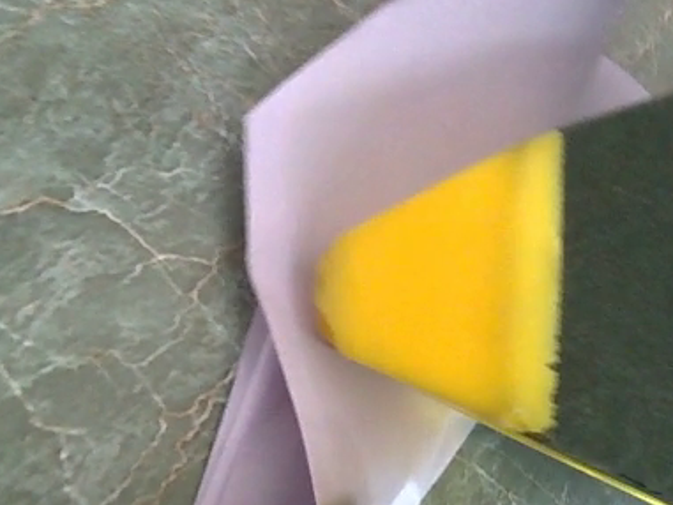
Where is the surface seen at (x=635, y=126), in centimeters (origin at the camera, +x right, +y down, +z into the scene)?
(3.4, -1.4, 7.8)

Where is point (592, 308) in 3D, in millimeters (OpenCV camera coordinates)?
(28, 6, 74)

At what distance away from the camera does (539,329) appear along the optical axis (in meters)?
0.07

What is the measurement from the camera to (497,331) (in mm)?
76

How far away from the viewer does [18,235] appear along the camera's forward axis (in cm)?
9.1

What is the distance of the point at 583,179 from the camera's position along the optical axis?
78mm

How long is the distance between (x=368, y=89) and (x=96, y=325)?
6.1 centimetres

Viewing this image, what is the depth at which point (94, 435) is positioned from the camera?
8.7 centimetres

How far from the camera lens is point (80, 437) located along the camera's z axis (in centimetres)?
8.6

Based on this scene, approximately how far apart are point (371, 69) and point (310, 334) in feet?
0.16

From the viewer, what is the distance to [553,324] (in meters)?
0.07

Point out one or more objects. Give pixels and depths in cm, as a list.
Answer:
- paper (407, 101): 12.5 cm

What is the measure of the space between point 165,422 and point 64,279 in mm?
23

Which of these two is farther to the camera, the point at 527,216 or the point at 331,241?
the point at 331,241

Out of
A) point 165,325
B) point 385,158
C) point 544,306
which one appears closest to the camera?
point 544,306

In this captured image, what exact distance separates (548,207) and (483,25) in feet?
0.21

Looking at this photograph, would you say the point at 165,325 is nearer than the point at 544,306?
No

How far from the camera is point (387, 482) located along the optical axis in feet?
0.35
